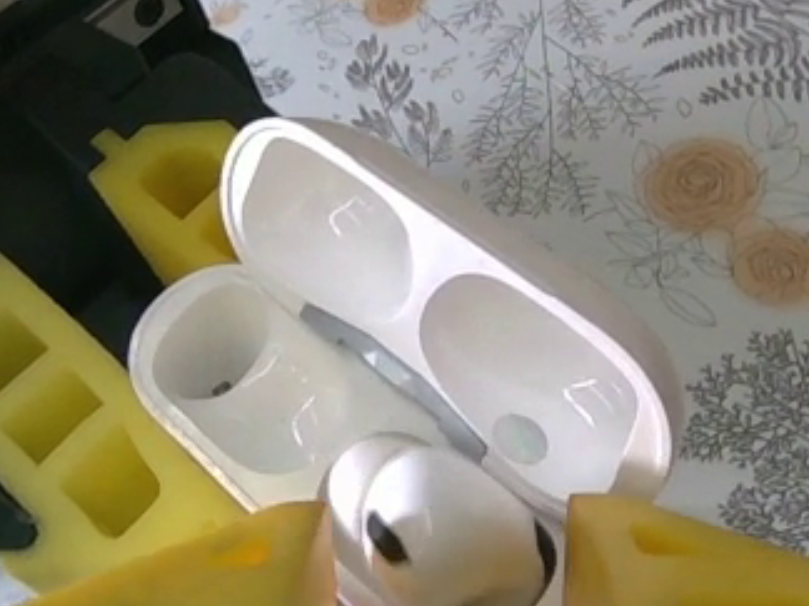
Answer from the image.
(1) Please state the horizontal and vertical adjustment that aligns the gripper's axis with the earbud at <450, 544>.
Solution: 0.000 metres to the left, 0.004 metres up
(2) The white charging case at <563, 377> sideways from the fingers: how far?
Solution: 0.012 metres to the right
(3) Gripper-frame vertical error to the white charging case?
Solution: 0.011 metres up
